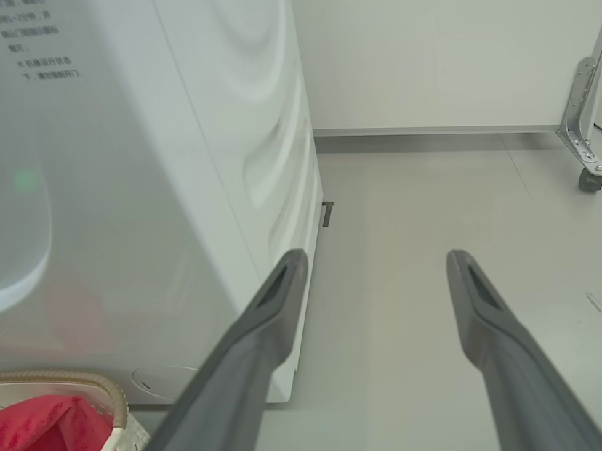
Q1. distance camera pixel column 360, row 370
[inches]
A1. 19.5 inches

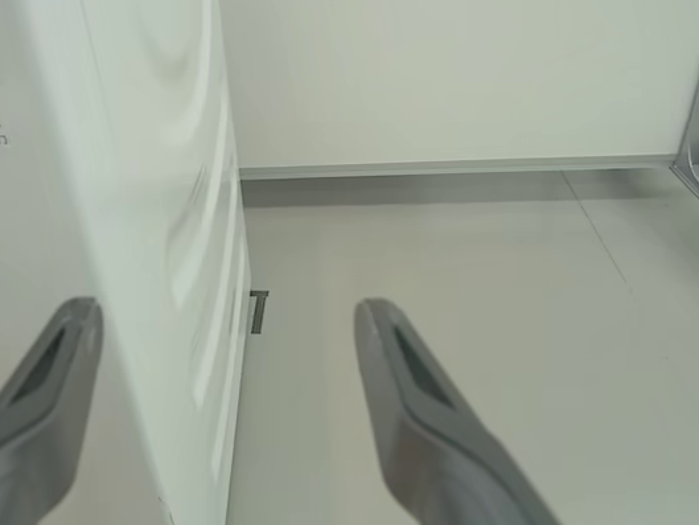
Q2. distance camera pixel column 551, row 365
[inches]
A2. 29.9 inches

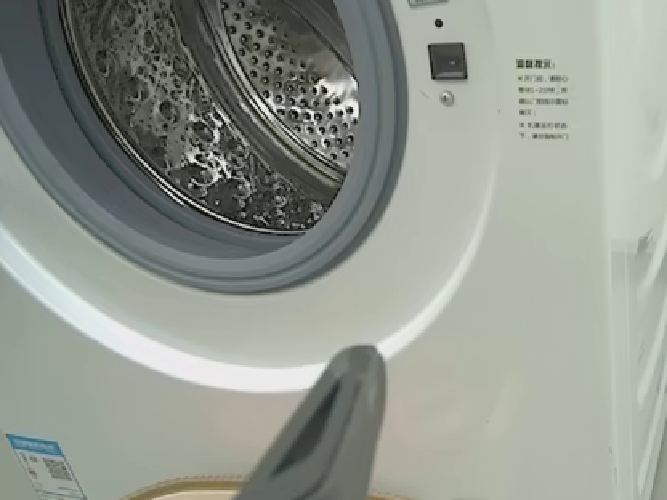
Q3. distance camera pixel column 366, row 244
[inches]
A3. 22.2 inches

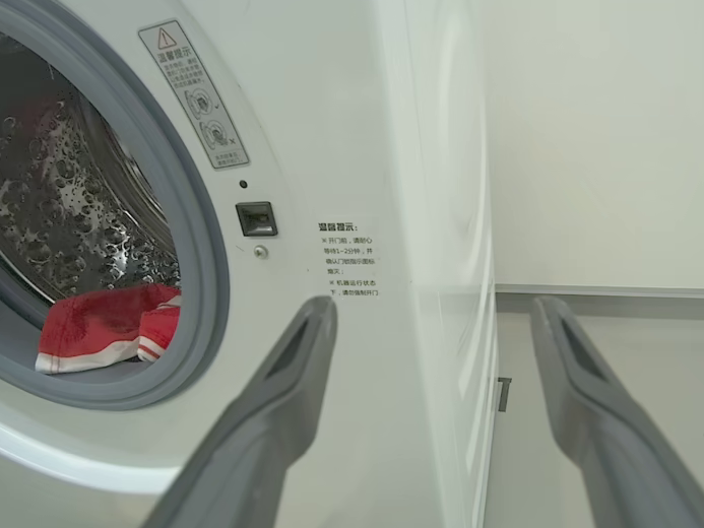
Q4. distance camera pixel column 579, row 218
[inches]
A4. 33.9 inches

